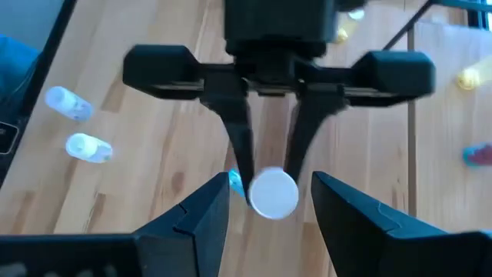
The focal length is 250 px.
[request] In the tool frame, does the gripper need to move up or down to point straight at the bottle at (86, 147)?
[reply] Down.
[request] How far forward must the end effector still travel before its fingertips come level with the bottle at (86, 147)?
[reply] Approximately 200 millimeters.
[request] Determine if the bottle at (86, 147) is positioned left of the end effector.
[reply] yep
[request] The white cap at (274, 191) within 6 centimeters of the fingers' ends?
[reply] yep
